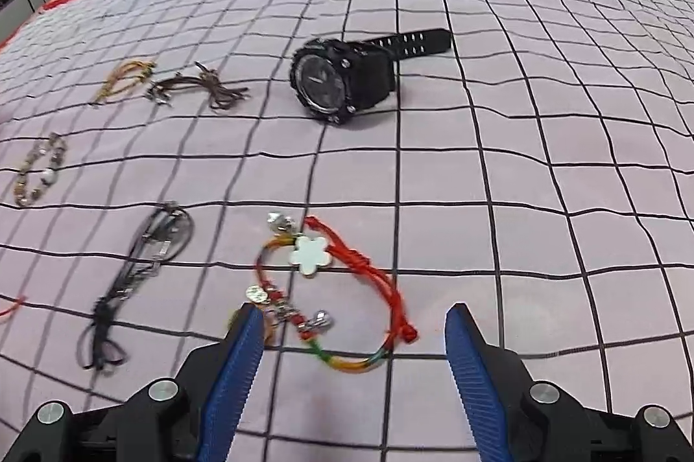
Operator: Before the grasp: does the white flower charm at pixel (x=311, y=255) fit within a 0.9 cm grip aperture? Write 1 for yes and 0 for no.
Robot: 0
Operator: Say which is nearer to the lens: the white flower charm at pixel (x=311, y=255) or the black watch at pixel (x=339, y=80).
Robot: the white flower charm
